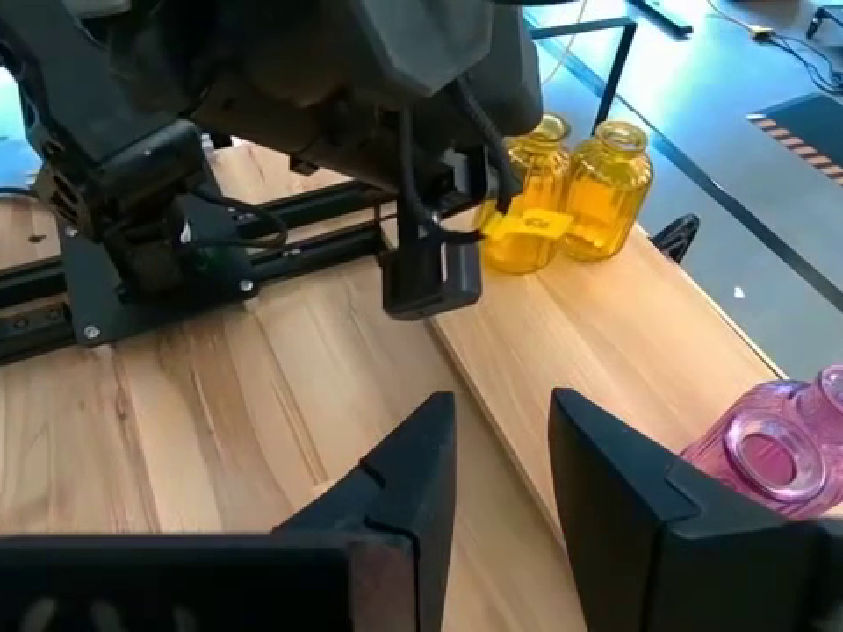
(1) how much to nudge the hand left or right for the pink vase at 780,448
Report lengths in cm. Roughly is fine.
Solution: Right 10 centimetres.
(2) Please state the horizontal and vertical adjustment that aligns the gripper's axis with the amber vase at 608,169. Report lengths in cm. Roughly is fine.
Solution: Right 10 centimetres, then up 1 centimetre.
(3) Which side of the fingers is the yellow tag at 538,222 on, and how far over in cm? Roughly is fine.
Solution: Right 5 centimetres.
(4) How far does the hand need to go straight ahead to be even with the pink vase at 780,448 in cm? Roughly is fine.
Solution: 7 centimetres.
